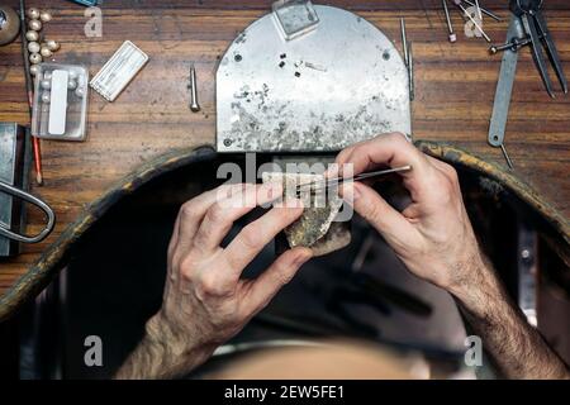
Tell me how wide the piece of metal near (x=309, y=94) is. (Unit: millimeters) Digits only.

202

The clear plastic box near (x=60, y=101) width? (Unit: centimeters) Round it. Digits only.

6

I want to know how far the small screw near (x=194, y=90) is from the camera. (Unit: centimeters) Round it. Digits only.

91

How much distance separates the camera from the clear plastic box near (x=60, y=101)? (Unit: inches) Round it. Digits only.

36

